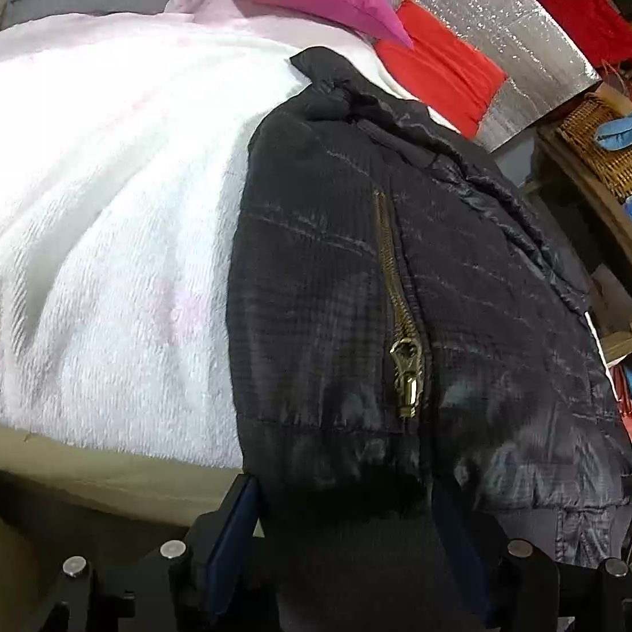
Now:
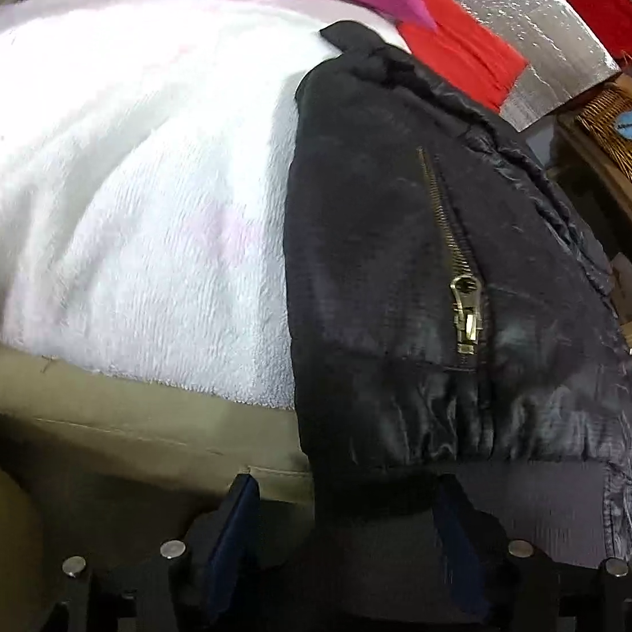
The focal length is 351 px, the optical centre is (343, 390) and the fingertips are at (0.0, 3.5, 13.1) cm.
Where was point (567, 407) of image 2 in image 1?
[514, 461]
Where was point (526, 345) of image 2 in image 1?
[471, 403]
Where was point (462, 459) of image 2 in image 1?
[406, 516]
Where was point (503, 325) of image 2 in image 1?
[447, 384]
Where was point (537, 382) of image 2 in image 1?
[481, 440]
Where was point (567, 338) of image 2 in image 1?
[518, 390]
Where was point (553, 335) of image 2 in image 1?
[501, 389]
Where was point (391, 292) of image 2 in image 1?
[331, 361]
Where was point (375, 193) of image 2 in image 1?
[320, 256]
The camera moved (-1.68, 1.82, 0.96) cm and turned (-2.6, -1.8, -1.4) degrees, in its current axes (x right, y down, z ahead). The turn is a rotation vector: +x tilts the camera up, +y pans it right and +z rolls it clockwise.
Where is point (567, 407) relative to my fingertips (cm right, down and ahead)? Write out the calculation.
Match in image 1: (514, 461)
Lens distortion: too large to triangulate
Estimated depth ≈ 12.2 cm
Right of the camera ≈ 9.1 cm
Down from the camera ≈ 0.7 cm
Offset = (right, down, depth) - fingertips = (9.1, 0.7, 12.2) - (0.0, 3.5, 13.1) = (9.1, -2.8, -0.9) cm
Between the fingers? no
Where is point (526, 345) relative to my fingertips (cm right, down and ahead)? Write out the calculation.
Match in image 1: (471, 403)
Lens distortion: too large to triangulate
Estimated depth ≈ 12.5 cm
Right of the camera ≈ 7.3 cm
Down from the camera ≈ -1.8 cm
Offset = (right, down, depth) - fingertips = (7.3, -1.8, 12.5) - (0.0, 3.5, 13.1) = (7.3, -5.3, -0.6) cm
Between the fingers? no
